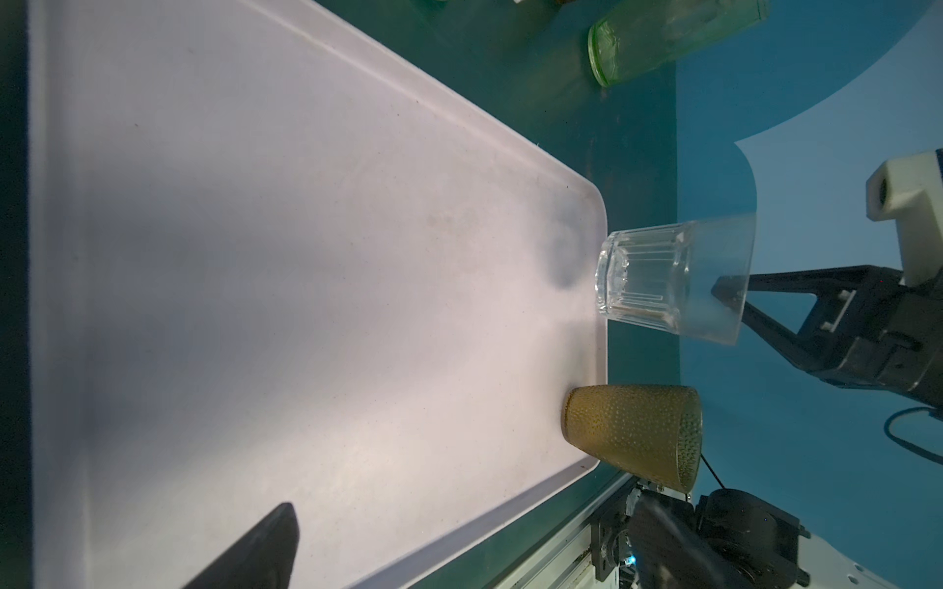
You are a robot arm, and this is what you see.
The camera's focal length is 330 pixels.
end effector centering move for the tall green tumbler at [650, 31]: right: 7.2 in and up: 7.0 in
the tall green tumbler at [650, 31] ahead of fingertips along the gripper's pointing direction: 13.3 in
